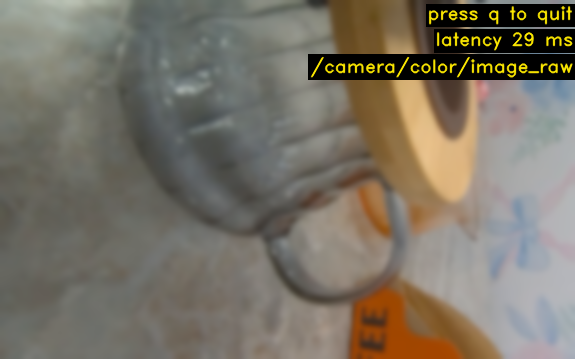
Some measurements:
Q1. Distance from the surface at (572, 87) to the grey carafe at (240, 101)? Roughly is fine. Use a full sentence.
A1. As the crow flies, the grey carafe at (240, 101) to the surface at (572, 87) is 75cm.

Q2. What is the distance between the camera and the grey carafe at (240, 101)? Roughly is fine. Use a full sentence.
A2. The grey carafe at (240, 101) appears at a camera distance of 13cm.

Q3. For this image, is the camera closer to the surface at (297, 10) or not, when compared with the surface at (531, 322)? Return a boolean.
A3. True

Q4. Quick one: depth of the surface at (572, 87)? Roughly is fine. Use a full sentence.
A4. The depth of the surface at (572, 87) is 62cm.

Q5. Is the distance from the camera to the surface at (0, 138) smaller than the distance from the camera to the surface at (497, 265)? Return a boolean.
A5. True

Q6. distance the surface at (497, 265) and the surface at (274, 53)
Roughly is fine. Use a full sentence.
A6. From the surface at (497, 265) to the surface at (274, 53) it is 74cm.

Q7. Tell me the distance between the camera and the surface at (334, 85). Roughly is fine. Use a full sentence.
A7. Along the camera's viewing axis, the surface at (334, 85) is 11cm out.

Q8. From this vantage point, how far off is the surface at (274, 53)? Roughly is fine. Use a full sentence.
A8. Along the camera's viewing axis, the surface at (274, 53) is 12cm out.

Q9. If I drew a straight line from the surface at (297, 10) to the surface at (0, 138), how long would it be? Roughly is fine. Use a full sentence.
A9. The actual distance between the surface at (297, 10) and the surface at (0, 138) is close to 9cm.

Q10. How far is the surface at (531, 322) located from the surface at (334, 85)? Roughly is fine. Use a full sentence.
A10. The Euclidean distance from the surface at (531, 322) to the surface at (334, 85) measures 76cm.

